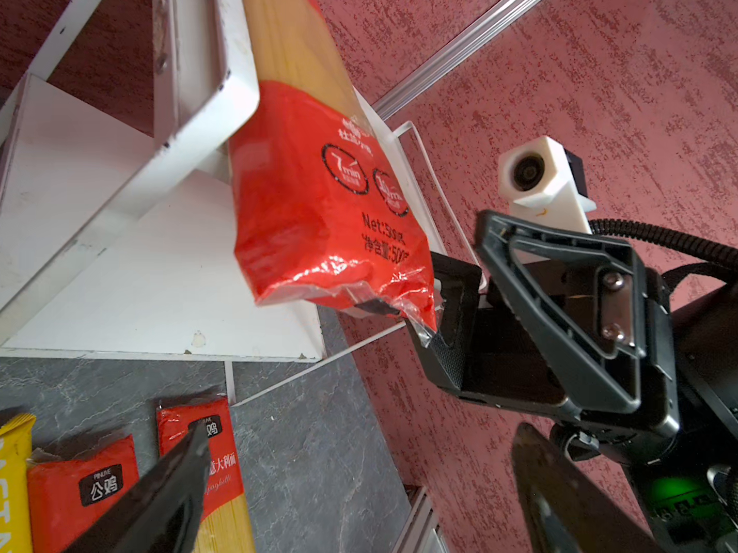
**Question:** If you rotated the image a full 360 degrees, which side of the red pasta package located at <73, 490> would the slanted package located at <225, 539> be on, right or left?
**Answer:** Right.

**Question:** To pass between the slanted package located at <225, 539> and the red pasta package located at <73, 490> without going around either, which side of the red pasta package located at <73, 490> should the fingers skim past, right or left?
**Answer:** Right.

